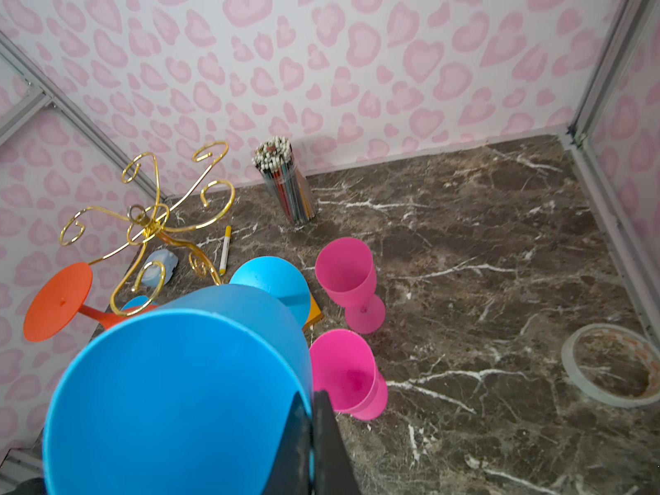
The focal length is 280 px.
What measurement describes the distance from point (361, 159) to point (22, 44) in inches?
33.64

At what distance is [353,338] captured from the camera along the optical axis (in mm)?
340

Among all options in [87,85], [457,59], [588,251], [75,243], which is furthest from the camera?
[75,243]

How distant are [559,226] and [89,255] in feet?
3.700

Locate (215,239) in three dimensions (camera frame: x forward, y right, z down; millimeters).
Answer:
(748, -319, -21)

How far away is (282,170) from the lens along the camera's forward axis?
554mm

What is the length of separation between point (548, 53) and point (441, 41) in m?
0.187

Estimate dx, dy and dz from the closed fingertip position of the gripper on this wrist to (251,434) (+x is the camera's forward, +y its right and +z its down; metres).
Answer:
(0.029, -0.028, 0.028)

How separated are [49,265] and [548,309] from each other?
1.090 m

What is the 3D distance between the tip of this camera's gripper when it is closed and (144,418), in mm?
67

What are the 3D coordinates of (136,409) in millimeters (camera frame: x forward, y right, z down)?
(102, -76, 59)

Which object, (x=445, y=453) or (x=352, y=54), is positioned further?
(x=352, y=54)

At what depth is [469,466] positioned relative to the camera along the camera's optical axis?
1.221 ft

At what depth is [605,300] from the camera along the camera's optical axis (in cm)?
42.9

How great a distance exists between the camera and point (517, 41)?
0.523 meters

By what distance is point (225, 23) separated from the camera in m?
0.542

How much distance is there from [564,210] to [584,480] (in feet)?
1.222

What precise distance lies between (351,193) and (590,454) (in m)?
0.548

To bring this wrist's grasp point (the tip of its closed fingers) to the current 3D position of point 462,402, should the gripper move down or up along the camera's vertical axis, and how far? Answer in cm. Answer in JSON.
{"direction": "down", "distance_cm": 15.6}

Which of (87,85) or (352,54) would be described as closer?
(352,54)

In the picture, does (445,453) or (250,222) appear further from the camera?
(250,222)

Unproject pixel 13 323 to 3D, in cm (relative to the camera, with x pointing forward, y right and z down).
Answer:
(60.1, -75.5, 17.0)

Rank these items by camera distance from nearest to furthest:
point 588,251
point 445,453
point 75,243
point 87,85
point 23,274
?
point 445,453, point 588,251, point 23,274, point 87,85, point 75,243

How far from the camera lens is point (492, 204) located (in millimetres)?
560

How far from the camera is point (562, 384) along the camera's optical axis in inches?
15.42

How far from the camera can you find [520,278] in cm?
47.6

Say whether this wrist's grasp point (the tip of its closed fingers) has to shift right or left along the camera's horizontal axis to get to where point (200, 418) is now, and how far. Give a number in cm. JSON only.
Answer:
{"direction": "left", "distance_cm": 5.0}
